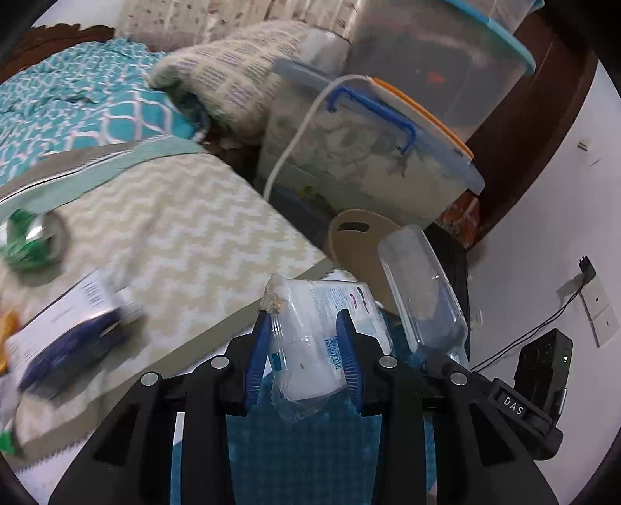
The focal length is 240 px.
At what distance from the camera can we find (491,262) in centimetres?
85.0

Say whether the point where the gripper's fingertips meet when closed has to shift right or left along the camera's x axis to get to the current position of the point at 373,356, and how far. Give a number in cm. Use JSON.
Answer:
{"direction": "right", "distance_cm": 2.8}

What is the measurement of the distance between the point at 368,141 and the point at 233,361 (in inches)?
15.93

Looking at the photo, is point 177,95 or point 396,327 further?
point 177,95

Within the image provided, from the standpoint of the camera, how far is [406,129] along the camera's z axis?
302 millimetres

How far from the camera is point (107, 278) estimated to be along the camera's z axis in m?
0.171

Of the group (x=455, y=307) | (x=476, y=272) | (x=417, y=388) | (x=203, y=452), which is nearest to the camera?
(x=203, y=452)

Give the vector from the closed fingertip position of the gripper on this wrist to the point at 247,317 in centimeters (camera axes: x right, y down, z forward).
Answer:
(-5.2, 1.6, 7.7)

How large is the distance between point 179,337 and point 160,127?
48.8 centimetres

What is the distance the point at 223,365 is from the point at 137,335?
0.139m

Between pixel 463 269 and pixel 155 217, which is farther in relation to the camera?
pixel 463 269

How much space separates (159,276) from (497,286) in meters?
1.091

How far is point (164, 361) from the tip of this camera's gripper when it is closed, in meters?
0.122

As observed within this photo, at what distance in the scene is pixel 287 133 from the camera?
16.79 inches

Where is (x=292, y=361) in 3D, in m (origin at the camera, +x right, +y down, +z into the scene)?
(-0.006, 0.051, 0.116)

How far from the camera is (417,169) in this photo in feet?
1.186

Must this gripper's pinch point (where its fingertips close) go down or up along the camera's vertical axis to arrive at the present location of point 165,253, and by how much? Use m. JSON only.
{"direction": "up", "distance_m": 0.043}

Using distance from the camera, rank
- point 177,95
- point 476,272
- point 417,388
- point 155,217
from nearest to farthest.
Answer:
point 417,388
point 155,217
point 177,95
point 476,272

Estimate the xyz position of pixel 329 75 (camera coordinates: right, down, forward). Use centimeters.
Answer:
(4.3, -32.3, 32.2)

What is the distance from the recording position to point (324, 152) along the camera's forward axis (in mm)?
418

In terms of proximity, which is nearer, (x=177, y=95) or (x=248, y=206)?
(x=248, y=206)

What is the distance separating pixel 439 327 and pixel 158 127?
61.1 cm

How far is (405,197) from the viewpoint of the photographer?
408mm

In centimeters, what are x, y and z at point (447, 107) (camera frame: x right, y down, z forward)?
(27.1, -29.1, 32.2)

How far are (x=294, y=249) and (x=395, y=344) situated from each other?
0.160 meters

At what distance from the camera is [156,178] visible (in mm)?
267

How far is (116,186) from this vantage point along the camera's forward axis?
0.785ft
